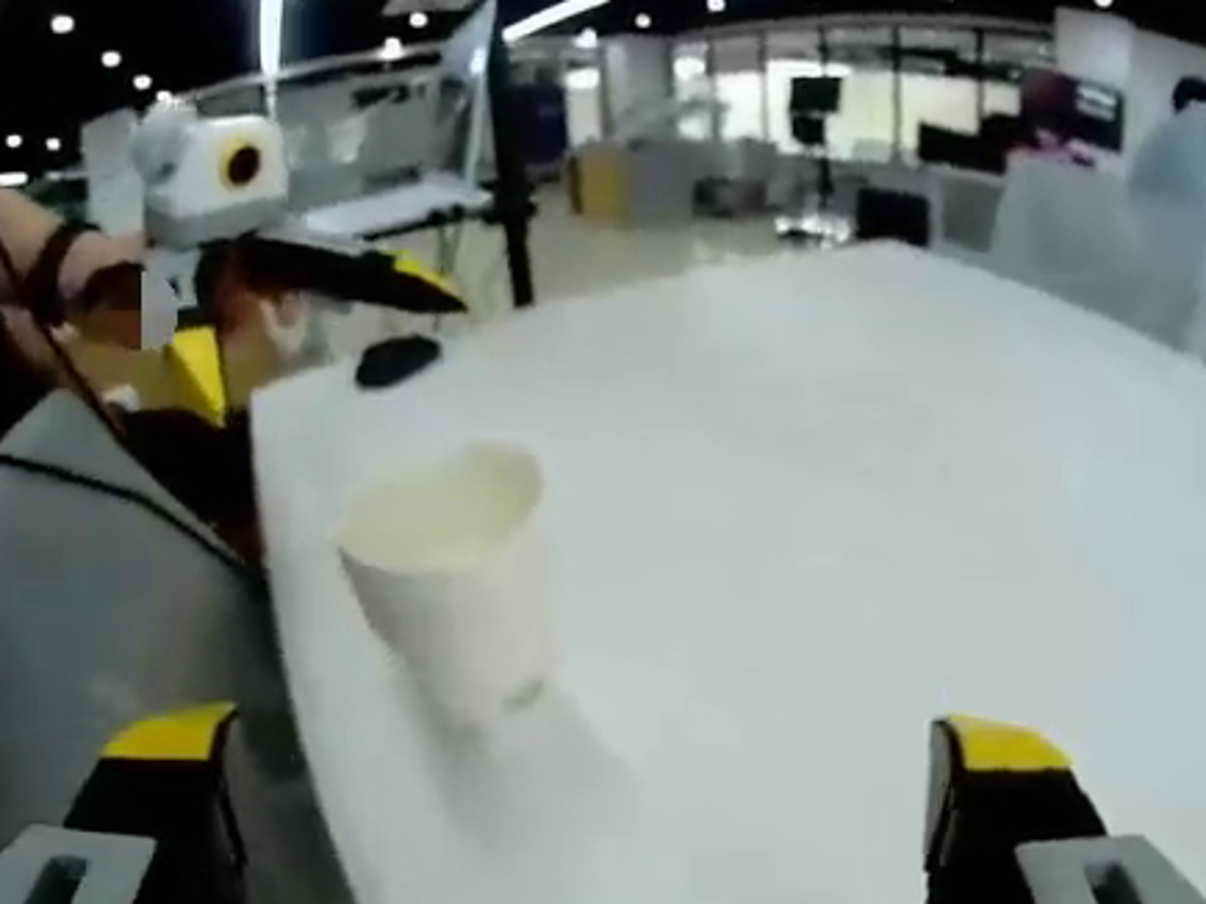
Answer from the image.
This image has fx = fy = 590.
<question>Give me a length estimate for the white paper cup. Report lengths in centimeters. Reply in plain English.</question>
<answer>The longest measurement of the white paper cup is around 9.3 cm.</answer>
